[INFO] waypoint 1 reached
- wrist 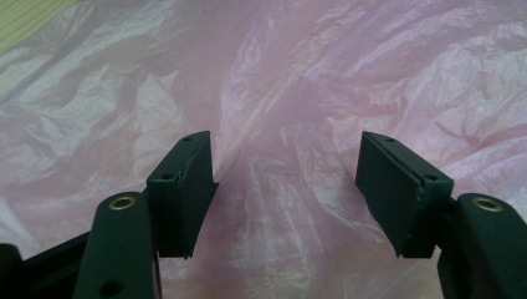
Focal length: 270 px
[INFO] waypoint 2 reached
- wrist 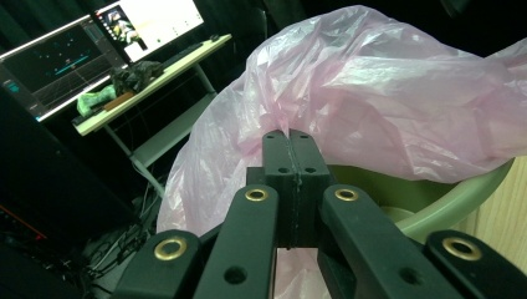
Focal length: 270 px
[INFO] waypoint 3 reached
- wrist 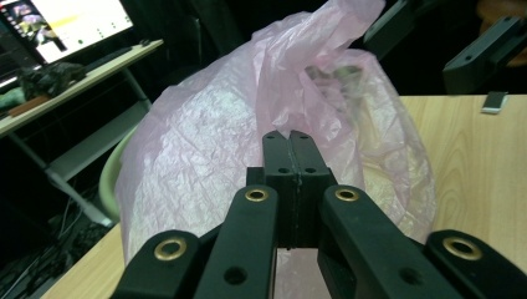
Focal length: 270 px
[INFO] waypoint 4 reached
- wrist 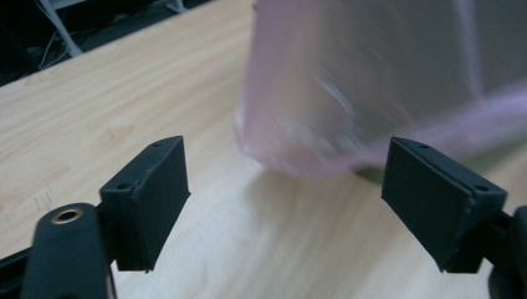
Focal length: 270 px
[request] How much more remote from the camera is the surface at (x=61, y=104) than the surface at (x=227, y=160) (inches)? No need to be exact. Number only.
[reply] 2
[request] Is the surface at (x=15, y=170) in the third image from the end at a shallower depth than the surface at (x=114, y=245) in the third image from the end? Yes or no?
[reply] yes
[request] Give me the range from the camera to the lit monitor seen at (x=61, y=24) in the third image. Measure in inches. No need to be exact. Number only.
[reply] 61
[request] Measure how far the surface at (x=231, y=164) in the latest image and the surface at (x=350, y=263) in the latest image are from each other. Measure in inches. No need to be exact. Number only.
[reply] 5
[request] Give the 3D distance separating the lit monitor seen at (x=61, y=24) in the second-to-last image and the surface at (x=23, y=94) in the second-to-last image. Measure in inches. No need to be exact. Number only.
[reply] 22
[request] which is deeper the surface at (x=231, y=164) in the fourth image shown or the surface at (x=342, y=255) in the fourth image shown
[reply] surface at (x=231, y=164) in the fourth image shown
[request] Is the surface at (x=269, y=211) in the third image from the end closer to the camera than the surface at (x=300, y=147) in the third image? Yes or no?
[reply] yes
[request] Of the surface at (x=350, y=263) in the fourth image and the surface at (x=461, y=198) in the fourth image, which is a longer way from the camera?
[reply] surface at (x=350, y=263) in the fourth image
